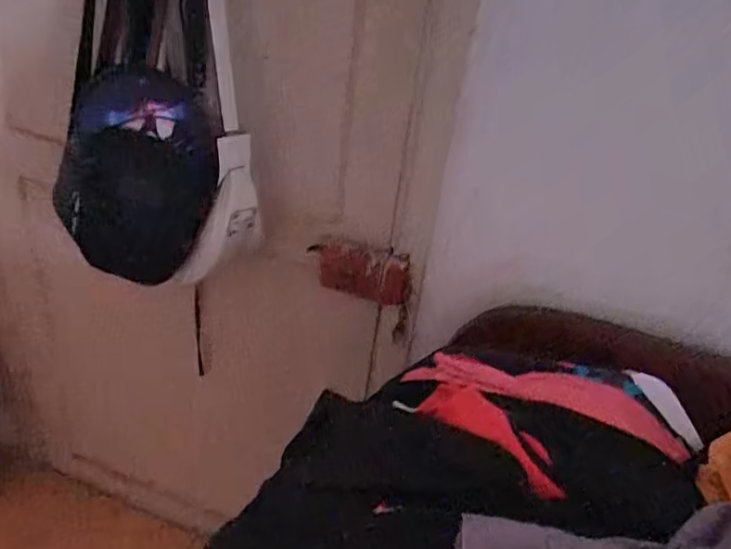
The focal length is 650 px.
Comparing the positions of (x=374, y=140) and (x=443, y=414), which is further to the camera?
(x=374, y=140)

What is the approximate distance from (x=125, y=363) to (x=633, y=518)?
1438 mm

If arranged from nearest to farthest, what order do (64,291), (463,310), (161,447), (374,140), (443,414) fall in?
(443,414) < (374,140) < (463,310) < (64,291) < (161,447)

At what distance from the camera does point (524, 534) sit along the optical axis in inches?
21.24

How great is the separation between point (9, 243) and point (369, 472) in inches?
54.79

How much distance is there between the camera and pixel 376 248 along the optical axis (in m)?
1.028

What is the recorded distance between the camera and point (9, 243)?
168.4 centimetres

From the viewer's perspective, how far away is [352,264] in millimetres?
1031

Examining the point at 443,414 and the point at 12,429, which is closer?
the point at 443,414

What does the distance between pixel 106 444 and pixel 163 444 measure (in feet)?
0.528

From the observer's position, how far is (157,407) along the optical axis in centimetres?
188.7

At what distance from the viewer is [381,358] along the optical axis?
3.733 ft

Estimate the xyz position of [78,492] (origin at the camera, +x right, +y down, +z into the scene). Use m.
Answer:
(-0.820, 0.624, 1.847)

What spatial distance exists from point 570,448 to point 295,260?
535 millimetres

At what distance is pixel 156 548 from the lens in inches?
67.42

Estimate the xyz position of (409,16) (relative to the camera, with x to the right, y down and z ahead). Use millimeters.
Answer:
(64, -376, 942)

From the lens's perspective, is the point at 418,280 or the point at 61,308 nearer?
the point at 418,280

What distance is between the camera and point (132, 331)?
5.642ft

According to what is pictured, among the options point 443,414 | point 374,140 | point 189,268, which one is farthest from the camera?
point 189,268

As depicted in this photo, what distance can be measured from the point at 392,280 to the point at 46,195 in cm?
99.1

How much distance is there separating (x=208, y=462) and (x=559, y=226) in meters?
1.372

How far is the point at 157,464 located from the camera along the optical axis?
1.921m

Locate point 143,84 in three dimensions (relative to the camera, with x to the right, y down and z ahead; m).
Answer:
(-0.380, -0.324, 1.104)
